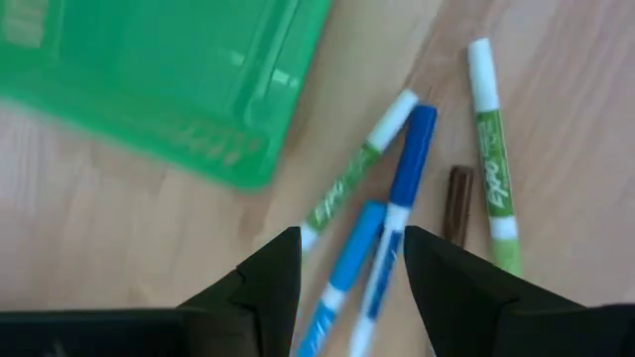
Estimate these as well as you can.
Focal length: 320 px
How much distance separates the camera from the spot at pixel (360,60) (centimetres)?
Approximately 14.8 centimetres
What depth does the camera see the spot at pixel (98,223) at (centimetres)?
Approximately 18.3 centimetres
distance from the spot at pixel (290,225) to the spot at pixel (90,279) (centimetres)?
Approximately 12.9 centimetres
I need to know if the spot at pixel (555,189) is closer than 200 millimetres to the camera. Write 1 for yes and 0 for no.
1
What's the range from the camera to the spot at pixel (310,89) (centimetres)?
Approximately 15.4 centimetres
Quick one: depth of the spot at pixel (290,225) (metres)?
Approximately 0.169 metres
